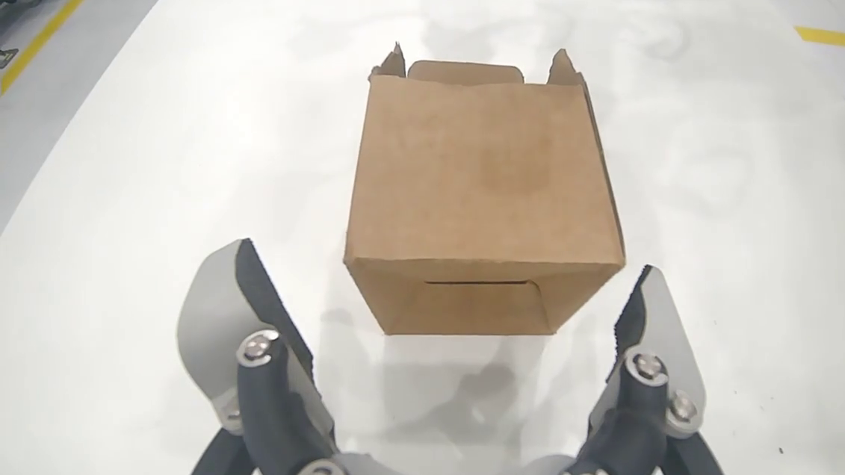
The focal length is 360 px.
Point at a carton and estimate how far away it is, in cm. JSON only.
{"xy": [482, 201], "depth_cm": 10.4}
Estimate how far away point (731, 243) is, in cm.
20.0
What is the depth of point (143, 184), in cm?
20.5
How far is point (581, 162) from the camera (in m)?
0.113
